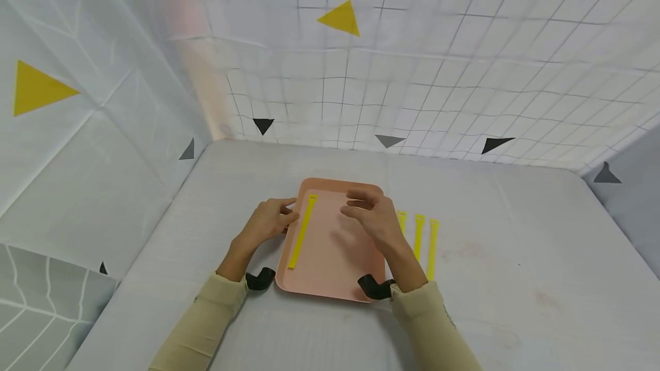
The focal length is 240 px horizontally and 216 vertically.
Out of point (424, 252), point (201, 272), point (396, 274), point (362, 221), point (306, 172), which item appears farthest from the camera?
point (306, 172)

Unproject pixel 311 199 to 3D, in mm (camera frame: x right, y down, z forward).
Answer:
(-26, 31, 560)

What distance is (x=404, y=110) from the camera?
55.1 centimetres

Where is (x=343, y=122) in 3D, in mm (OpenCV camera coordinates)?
(50, -174, 595)

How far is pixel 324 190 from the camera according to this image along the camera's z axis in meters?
0.575

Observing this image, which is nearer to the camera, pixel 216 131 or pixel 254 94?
pixel 254 94

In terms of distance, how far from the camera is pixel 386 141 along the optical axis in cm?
64.0

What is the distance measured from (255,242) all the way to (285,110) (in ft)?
1.131

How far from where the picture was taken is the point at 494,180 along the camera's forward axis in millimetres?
639

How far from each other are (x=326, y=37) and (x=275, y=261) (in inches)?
17.78

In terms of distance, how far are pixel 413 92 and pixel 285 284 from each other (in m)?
0.488

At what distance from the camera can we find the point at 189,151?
1.875 ft

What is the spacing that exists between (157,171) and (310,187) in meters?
0.305

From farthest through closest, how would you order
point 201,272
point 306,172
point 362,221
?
point 306,172
point 201,272
point 362,221

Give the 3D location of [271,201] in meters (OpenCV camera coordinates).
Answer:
(-0.094, 0.030, 0.445)

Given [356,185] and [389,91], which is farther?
[356,185]

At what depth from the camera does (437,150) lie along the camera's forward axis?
654 millimetres

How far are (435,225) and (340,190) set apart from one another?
224 millimetres

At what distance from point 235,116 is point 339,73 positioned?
0.292 meters

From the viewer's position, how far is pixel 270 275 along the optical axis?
42.5 cm

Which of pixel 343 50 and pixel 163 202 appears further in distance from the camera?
pixel 163 202

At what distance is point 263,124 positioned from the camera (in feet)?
2.018

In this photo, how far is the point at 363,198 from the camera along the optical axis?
437mm
